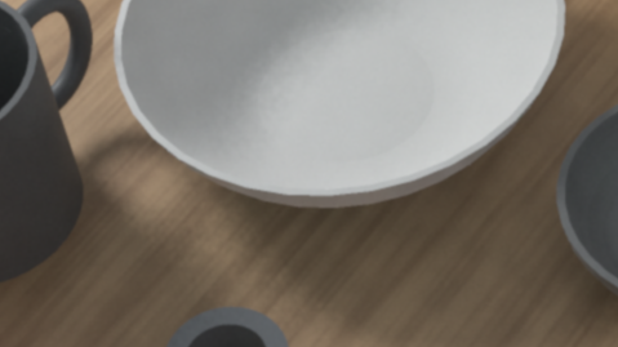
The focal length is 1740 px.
1. For the log: distance between pixel x=129, y=56 and pixel x=516, y=201 (metres)? Number only.
0.17
2. Give me the depth of the bowl near x=338, y=43. I need it in metres. Number only.
0.77
3. please estimate depth for pixel x=235, y=188
I need it in metres. Number only.
0.68
